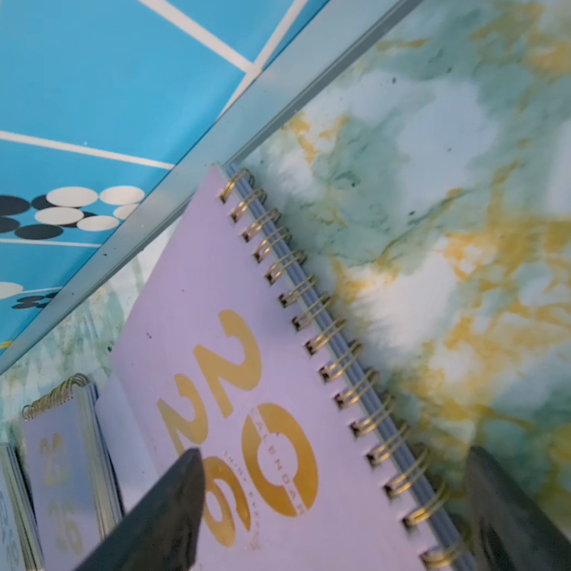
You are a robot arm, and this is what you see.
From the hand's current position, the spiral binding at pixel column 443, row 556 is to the right.
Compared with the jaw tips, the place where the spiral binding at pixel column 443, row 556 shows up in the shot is lower.
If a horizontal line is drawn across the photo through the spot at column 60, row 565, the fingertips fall above it.
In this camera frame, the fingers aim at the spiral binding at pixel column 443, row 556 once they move down.
